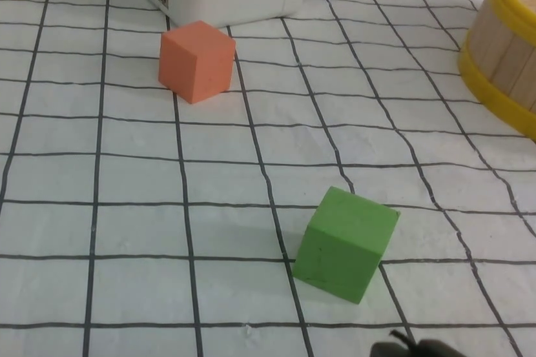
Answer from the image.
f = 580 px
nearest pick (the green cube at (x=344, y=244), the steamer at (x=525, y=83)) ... The green cube.
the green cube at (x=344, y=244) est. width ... 3.5cm.
